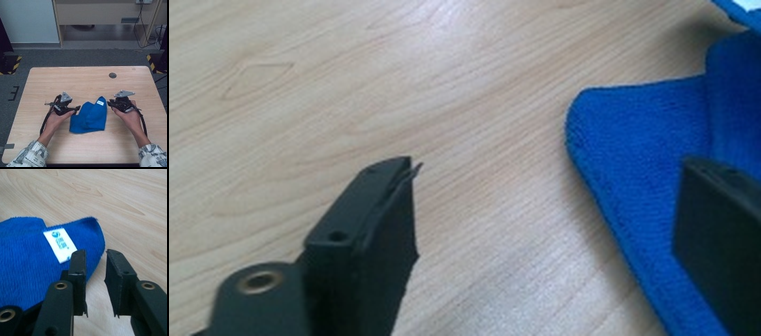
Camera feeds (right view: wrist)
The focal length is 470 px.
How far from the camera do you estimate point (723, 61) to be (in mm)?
176

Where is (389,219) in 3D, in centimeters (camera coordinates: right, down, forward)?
(-1.3, 0.9, 8.4)

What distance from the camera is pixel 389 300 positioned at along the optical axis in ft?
0.278

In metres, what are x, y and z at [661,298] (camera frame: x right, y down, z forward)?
(0.057, 0.038, 0.130)

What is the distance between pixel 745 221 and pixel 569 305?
78 millimetres

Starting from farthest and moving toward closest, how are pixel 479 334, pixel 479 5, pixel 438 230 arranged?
pixel 479 5 > pixel 438 230 > pixel 479 334

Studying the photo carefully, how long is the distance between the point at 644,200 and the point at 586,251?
2.6 centimetres

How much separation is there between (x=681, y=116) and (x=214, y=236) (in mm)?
173

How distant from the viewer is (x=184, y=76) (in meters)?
0.205

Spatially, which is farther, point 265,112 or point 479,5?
point 479,5

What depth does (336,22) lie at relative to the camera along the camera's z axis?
0.729ft

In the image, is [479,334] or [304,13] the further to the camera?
[304,13]

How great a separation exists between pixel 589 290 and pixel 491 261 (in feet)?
0.105

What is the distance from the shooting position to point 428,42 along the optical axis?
0.212 meters

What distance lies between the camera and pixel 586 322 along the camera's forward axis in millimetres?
137

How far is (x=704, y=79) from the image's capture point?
0.181 m

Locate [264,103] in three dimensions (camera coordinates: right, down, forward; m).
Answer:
(-0.081, -0.026, 0.194)

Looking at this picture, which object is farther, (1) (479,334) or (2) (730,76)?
(2) (730,76)

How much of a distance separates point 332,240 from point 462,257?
8.3cm

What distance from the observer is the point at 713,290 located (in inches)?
3.04

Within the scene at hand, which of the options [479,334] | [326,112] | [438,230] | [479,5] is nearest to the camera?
[479,334]

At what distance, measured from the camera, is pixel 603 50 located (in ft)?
0.670

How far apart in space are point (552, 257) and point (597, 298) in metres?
0.019
